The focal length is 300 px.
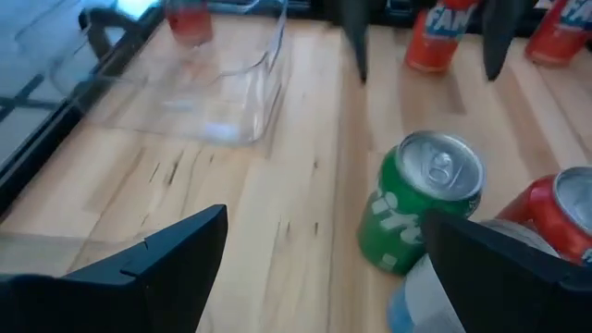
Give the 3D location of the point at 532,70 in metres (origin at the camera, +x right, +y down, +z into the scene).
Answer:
(0.363, -0.153, 0.460)

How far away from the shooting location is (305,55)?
468 mm

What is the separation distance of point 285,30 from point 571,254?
1.581 ft

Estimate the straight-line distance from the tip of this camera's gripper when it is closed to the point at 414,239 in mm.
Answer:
120

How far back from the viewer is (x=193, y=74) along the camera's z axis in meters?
0.434

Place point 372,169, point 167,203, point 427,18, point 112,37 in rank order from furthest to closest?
point 112,37 → point 427,18 → point 372,169 → point 167,203

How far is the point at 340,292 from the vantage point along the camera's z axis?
0.256 meters

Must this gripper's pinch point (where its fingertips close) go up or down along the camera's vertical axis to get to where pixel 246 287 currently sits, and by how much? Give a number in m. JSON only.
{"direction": "down", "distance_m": 0.083}

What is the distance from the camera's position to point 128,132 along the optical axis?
36.3 centimetres

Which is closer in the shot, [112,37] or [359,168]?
[359,168]

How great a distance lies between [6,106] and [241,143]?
0.991ft

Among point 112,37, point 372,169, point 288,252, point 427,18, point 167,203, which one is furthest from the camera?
point 112,37

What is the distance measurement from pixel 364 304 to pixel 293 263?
0.070 metres

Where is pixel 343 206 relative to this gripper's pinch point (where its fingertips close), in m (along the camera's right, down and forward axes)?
(0.036, 0.019, 0.198)

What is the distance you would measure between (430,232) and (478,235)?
0.074 ft

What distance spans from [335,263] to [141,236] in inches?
7.24

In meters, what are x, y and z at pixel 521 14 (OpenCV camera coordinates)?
(0.135, -0.094, 0.180)

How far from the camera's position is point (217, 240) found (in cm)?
9.5

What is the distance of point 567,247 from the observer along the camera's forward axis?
0.551 ft

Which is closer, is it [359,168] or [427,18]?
[359,168]

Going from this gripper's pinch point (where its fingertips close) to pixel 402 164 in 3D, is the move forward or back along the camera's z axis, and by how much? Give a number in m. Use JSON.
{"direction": "forward", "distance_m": 0.079}

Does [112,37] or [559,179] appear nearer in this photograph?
[559,179]

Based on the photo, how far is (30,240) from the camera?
278 mm

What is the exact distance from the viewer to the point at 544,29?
454mm

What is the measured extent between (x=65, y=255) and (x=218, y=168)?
0.160m

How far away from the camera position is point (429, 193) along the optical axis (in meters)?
0.174

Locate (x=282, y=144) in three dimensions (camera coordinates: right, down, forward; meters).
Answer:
(-0.019, -0.029, 0.356)
